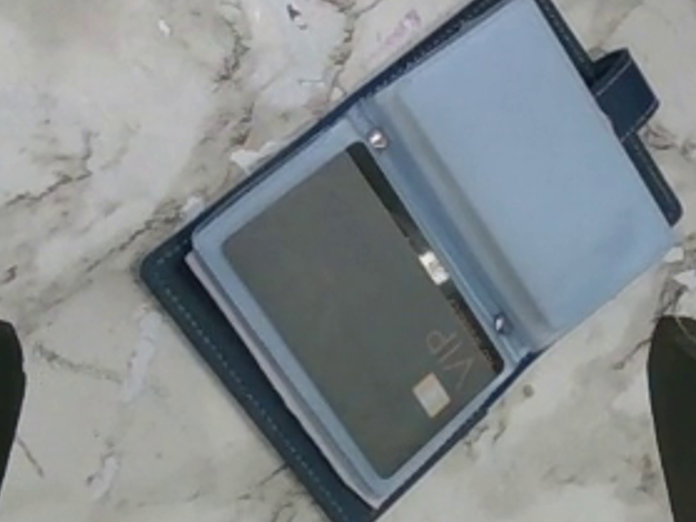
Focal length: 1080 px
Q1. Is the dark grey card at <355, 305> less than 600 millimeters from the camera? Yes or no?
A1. yes

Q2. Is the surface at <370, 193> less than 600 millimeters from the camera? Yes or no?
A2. yes

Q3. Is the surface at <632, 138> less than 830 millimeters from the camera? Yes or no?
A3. yes

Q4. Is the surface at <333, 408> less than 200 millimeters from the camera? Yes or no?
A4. no

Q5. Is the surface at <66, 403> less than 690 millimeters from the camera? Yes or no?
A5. yes

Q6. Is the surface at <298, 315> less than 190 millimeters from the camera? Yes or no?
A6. no

